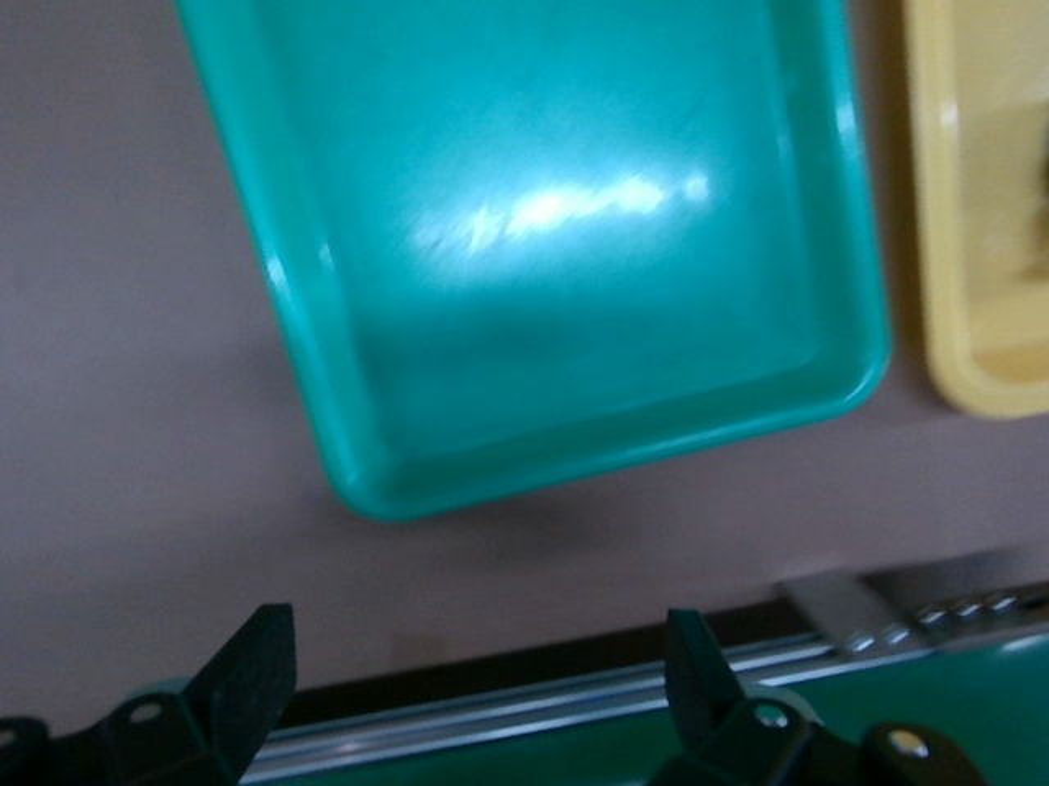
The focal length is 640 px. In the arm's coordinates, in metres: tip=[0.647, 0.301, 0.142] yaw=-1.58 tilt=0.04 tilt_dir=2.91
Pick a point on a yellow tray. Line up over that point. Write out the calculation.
Yellow tray: at (977, 49)
Spot straight below the gripper: (504, 485)
Gap right in the picture ≈ 0.206 m
Gap up in the picture ≈ 0.187 m
Picture right, in the arm's axes = (cos(yaw), sin(yaw)) = (cos(-1.58), sin(-1.58)) = (-0.009, -1.000)
Picture up, in the arm's axes = (-sin(yaw), cos(yaw)) = (1.000, -0.009)
Move = gap right × picture right + gap up × picture up = 0.206 × (-0.009, -1.000) + 0.187 × (1.000, -0.009) = (0.185, -0.208) m
New position = tip + move = (0.647, 0.301) + (0.185, -0.208) = (0.832, 0.093) m
Distance to move = √(0.185² + (-0.208)²) = 0.278 m
Lined up already (within 0.02 m)? 0.278 ≥ 0.02, so no
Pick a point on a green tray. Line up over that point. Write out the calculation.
Green tray: at (566, 233)
Spot straight below the gripper: (504, 485)
Gap right in the picture ≈ 0.029 m
Gap up in the picture ≈ 0.111 m
Picture right, in the arm's axes = (cos(yaw), sin(yaw)) = (cos(-1.58), sin(-1.58)) = (-0.009, -1.000)
Picture up, in the arm's axes = (-sin(yaw), cos(yaw)) = (1.000, -0.009)
Move = gap right × picture right + gap up × picture up = 0.029 × (-0.009, -1.000) + 0.111 × (1.000, -0.009) = (0.111, -0.030) m
New position = tip + move = (0.647, 0.301) + (0.111, -0.030) = (0.758, 0.271) m
Distance to move = √(0.111² + (-0.030)²) = 0.115 m
Lined up already (within 0.02 m)? 0.115 ≥ 0.02, so no
